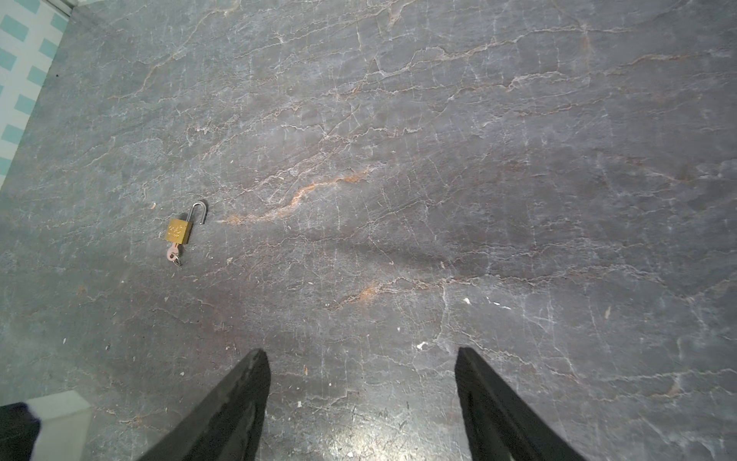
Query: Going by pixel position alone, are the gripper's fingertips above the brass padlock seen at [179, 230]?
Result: no
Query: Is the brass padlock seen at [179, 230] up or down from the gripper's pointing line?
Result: down
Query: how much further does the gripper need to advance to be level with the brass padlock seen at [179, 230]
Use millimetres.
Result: 190
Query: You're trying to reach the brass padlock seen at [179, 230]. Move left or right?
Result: left
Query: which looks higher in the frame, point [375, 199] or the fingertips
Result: point [375, 199]
